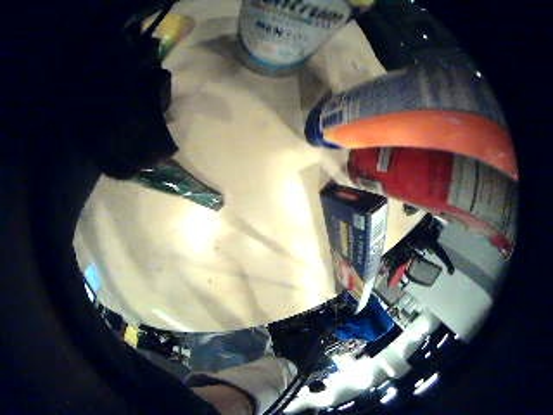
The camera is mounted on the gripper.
**distance from camera to the spot at pixel <227, 114>?
(1) 0.442 meters (2) 0.259 meters (3) 0.151 meters (4) 0.089 meters**
(4)

**I'd like to know which is nearer the camera: the spot at pixel <353, 199> or the spot at pixel <308, 215>.
(1) the spot at pixel <308, 215> (2) the spot at pixel <353, 199>**
(2)

**Under 0.3 meters from the camera, the spot at pixel <282, 274>?
(1) No (2) Yes**
(2)

**How far away does the spot at pixel <311, 272> sit from the point where this was shot?
(1) 0.086 meters (2) 0.356 meters (3) 0.175 meters**
(3)

**From where the camera stands, is the spot at pixel <249, 270> or the spot at pixel <165, 225> closer?
(1) the spot at pixel <165, 225> (2) the spot at pixel <249, 270>**
(1)

